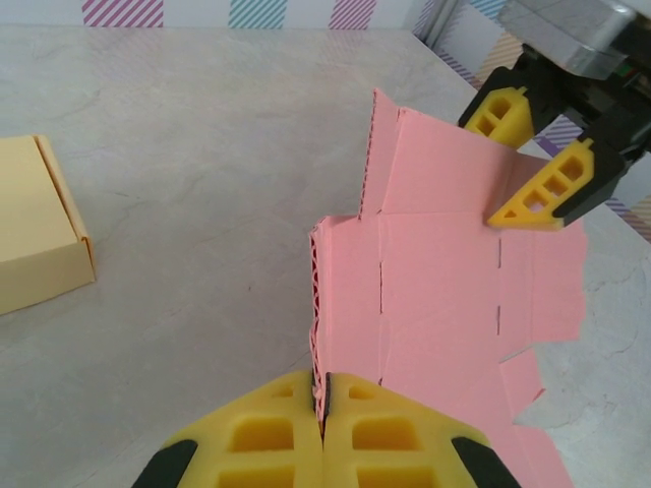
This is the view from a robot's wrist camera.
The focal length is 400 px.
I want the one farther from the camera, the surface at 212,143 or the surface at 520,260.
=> the surface at 212,143
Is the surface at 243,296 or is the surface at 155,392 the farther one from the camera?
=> the surface at 243,296
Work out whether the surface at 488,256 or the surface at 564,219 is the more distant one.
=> the surface at 488,256
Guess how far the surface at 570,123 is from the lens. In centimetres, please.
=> 64.3 cm
